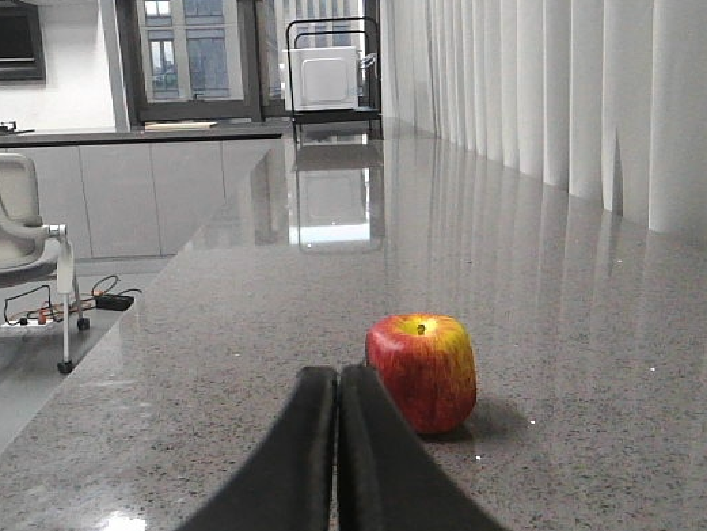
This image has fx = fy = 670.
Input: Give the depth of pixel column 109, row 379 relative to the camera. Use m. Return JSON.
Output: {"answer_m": 0.517}
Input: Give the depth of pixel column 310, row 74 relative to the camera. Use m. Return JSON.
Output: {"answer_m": 2.659}
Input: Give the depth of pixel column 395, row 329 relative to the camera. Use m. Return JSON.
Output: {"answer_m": 0.414}
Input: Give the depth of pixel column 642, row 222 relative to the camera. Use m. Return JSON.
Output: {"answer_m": 1.043}
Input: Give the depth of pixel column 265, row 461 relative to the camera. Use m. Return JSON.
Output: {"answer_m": 0.089}
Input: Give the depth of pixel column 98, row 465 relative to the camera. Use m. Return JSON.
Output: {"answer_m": 0.397}
